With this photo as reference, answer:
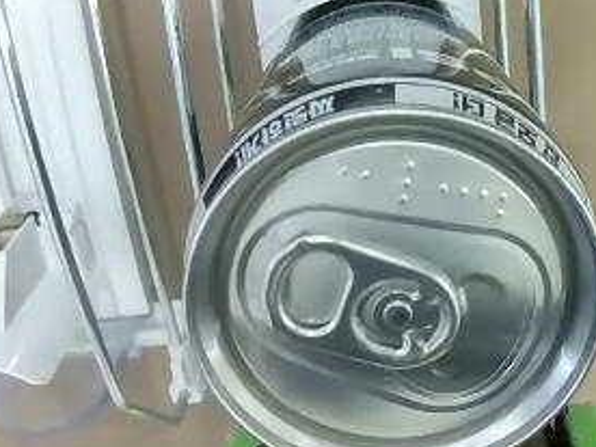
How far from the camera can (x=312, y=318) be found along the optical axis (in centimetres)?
9.9

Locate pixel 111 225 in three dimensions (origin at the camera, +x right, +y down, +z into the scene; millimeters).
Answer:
(-62, 1, 252)

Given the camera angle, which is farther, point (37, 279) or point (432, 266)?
point (37, 279)

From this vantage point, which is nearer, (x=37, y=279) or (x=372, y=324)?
(x=372, y=324)

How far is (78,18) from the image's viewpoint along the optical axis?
22.8 centimetres

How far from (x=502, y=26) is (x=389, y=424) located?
15.8 centimetres

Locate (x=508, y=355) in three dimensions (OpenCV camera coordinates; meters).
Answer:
(0.027, 0.017, 0.096)

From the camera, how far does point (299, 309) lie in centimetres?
9.9

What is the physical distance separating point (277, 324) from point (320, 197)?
1.8 centimetres

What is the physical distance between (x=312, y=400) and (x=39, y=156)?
0.173 metres

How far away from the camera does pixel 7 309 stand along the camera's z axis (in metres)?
0.212

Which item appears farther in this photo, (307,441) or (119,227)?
(119,227)

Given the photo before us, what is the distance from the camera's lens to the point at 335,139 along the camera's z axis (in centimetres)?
9.3

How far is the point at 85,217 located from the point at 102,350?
5.0 cm

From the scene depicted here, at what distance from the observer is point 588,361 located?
95 mm

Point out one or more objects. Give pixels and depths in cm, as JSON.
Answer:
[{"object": "cans", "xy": [389, 307], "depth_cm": 9.6}]

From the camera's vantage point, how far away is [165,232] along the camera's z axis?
10.06 inches

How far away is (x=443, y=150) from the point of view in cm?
9.2
